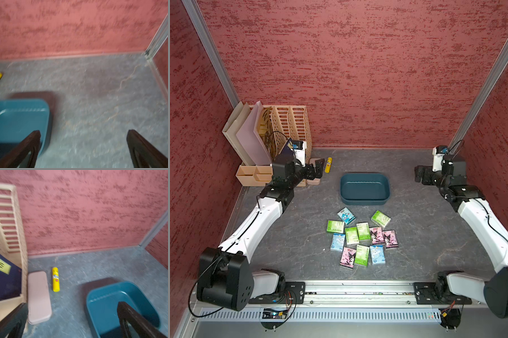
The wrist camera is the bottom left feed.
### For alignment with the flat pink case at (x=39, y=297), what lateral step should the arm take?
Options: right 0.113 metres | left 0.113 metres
left 0.113 metres

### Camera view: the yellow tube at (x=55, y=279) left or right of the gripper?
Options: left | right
left

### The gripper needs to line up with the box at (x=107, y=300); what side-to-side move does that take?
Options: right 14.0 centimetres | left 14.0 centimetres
right 14.0 centimetres

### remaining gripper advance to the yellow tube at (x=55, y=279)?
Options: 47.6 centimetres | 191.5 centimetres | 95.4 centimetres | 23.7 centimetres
23.7 centimetres

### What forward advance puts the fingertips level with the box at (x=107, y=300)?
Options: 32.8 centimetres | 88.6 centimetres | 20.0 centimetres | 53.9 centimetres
20.0 centimetres

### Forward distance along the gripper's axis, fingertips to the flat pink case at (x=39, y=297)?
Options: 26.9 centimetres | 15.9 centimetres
15.9 centimetres

